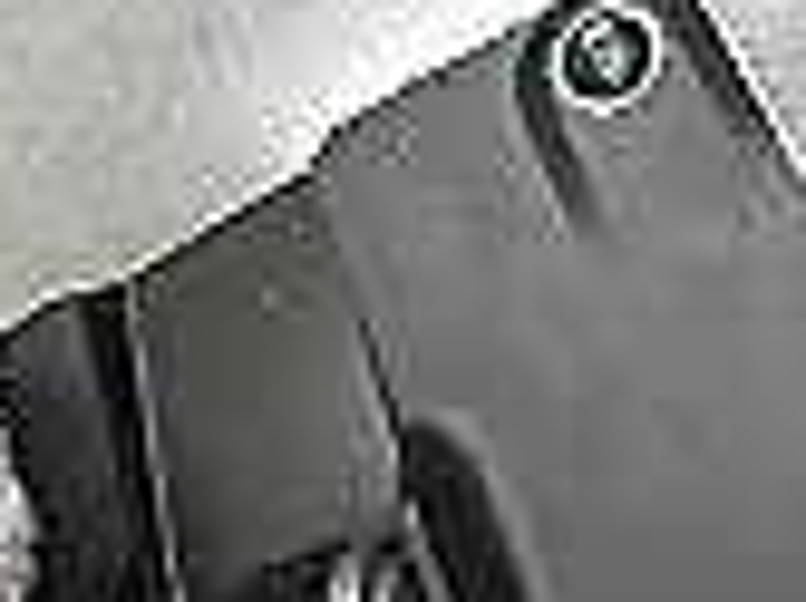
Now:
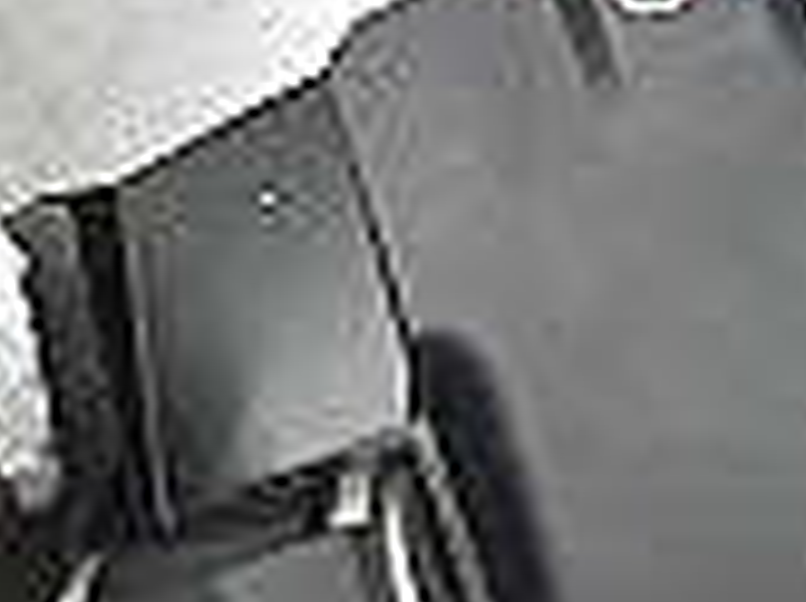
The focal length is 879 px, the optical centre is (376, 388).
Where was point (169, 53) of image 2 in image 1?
[341, 22]
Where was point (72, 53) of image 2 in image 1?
out of view
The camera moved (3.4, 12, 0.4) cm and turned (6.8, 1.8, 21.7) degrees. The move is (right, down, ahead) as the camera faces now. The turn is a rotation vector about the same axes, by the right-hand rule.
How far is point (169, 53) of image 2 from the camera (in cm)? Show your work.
Same point in image 1: (341, 22)
Lens distortion: small
With the camera's turn undone = (341, 22) rotated by (-6.8, -1.8, -21.7) degrees = (207, 178)
Disparity in y = 178 − 53 = 125 px
Pixels from centre = 178 − 388 = -210 px
Depth = (focal length × move down − pixels from centre × move ahead) ÷ disparity = (879 × 12 − (-210) × 0.4) ÷ 125 = (10548 − (-84)) ÷ 125 = 10632 ÷ 125 = 85.1 cm
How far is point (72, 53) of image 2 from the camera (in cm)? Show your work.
Same point in image 1: out of view, so can't triangulate
Depth ≈ 88.8 cm
